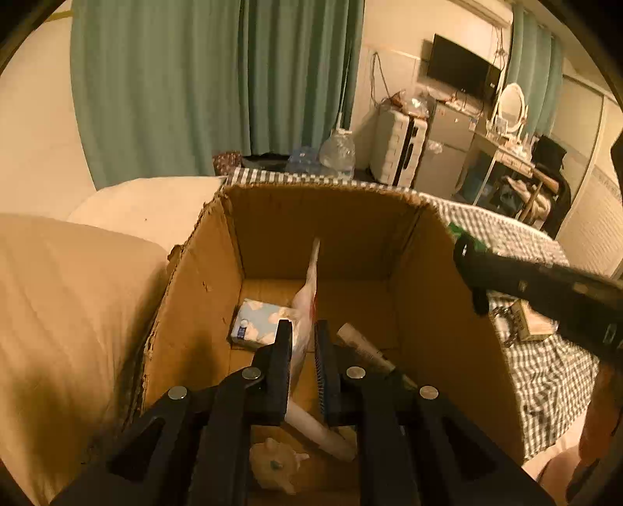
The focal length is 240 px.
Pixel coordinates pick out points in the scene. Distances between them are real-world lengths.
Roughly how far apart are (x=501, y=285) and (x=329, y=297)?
231mm

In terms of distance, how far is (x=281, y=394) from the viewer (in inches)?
2.85

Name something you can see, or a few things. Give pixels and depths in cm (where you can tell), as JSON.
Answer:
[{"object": "white packet", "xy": [307, 300]}, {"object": "cardboard box", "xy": [440, 311], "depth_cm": 19.8}]

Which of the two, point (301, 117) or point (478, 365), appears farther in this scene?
point (301, 117)

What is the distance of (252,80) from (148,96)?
121.5cm

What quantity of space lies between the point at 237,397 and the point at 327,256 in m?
0.23

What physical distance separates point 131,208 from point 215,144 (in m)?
1.33

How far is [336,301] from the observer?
303 millimetres

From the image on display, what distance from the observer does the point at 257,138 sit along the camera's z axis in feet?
6.06

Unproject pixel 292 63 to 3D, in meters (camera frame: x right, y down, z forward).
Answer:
(-0.075, -1.589, 1.374)

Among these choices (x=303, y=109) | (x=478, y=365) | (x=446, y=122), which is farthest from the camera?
(x=303, y=109)

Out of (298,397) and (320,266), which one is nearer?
(298,397)

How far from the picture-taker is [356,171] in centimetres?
190.1

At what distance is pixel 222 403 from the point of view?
0.06 meters

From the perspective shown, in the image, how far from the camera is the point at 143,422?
0.05 m

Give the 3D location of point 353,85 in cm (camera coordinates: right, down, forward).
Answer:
(40.5, -142.4, 145.5)

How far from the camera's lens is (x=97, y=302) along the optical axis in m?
0.16

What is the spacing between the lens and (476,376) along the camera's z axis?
0.443ft
